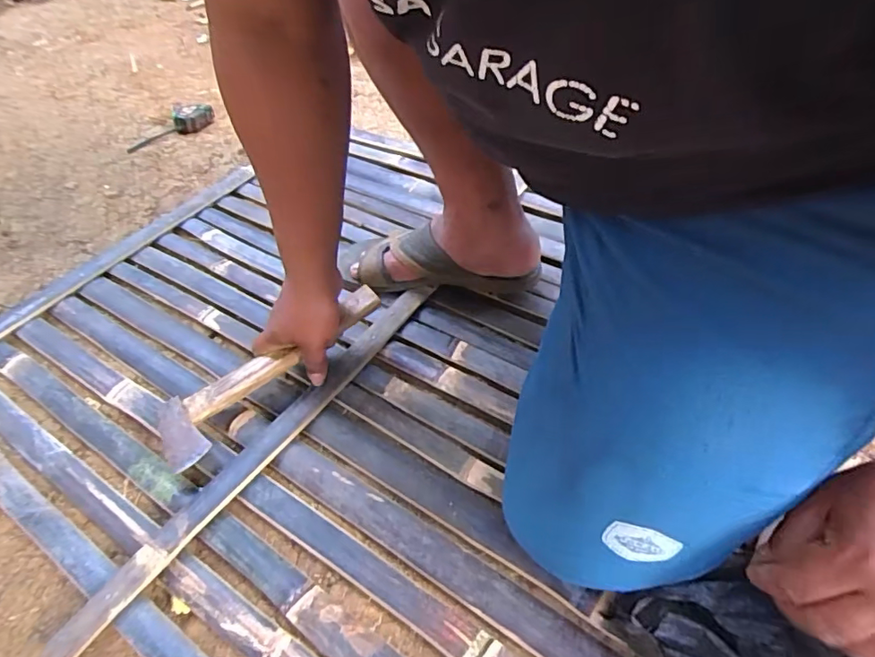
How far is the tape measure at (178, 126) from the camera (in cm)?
110.0
